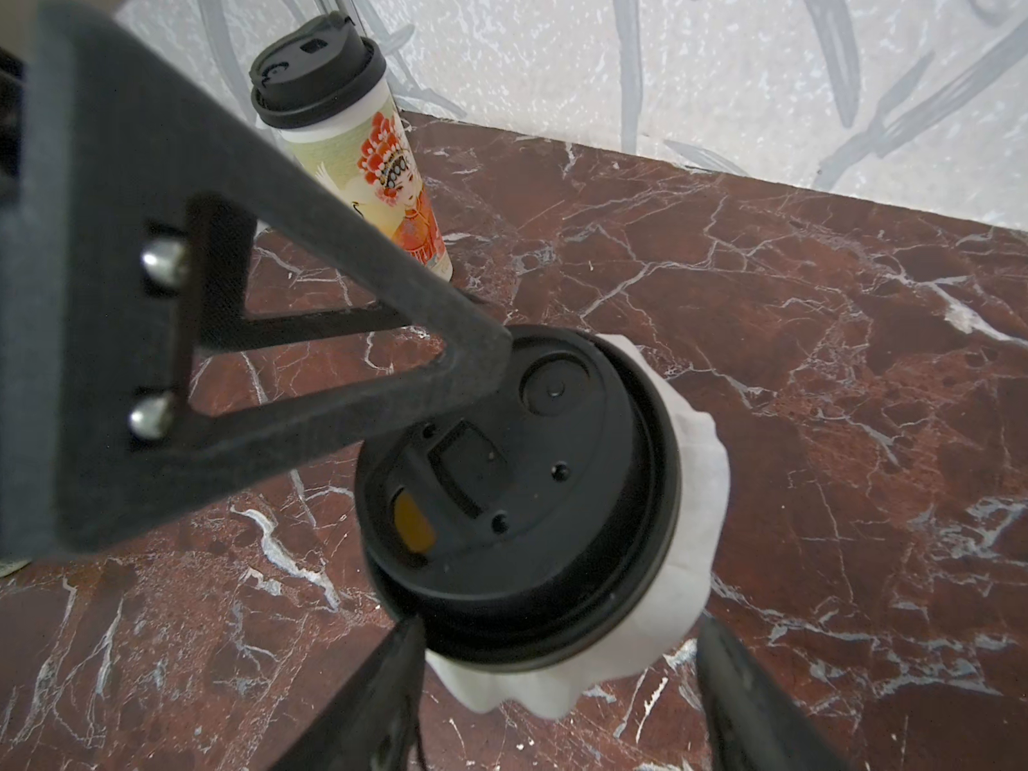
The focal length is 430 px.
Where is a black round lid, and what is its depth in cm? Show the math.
Pixel: (517, 502)
Opposite edges: (391, 612), (659, 399)
Size in pixels = √((659 − 391)² + (612 − 399)²) = 342 px
Real size ≈ 8.5 cm
Depth = focal length × real size ÷ size in pixels = 430 × 8.5 ÷ 342 = 10.7 cm
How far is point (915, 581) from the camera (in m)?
0.238
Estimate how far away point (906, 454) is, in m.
0.272
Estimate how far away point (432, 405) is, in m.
0.098
